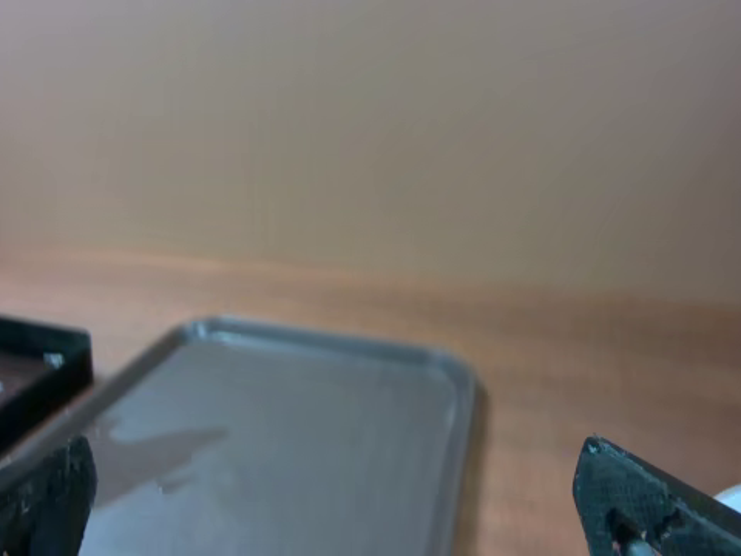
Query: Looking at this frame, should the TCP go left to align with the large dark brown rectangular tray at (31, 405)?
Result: yes
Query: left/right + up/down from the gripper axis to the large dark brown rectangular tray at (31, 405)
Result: The alignment correction needed for the large dark brown rectangular tray at (31, 405) in the gripper's frame is 24.1 cm to the left and 18.4 cm down.
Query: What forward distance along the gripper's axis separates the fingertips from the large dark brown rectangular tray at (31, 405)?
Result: The large dark brown rectangular tray at (31, 405) is 24.0 cm ahead.
